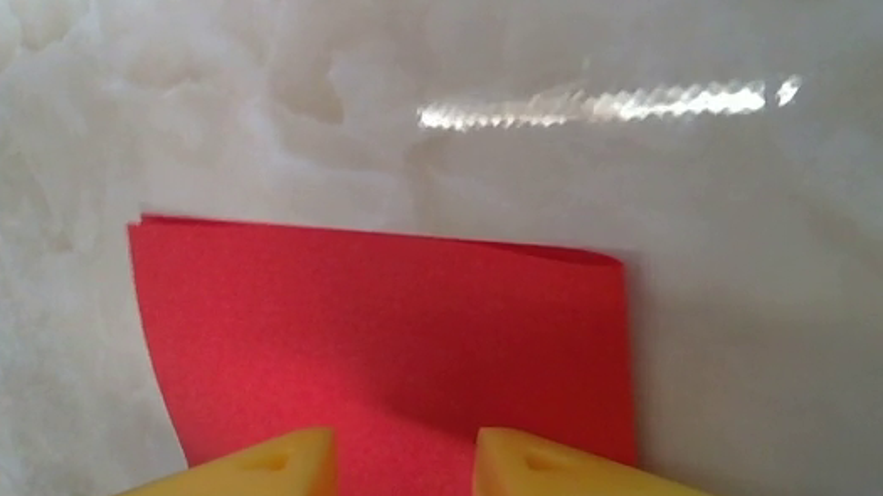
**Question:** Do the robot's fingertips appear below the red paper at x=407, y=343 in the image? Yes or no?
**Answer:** Yes.

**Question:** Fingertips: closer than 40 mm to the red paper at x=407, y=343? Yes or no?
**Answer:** Yes.

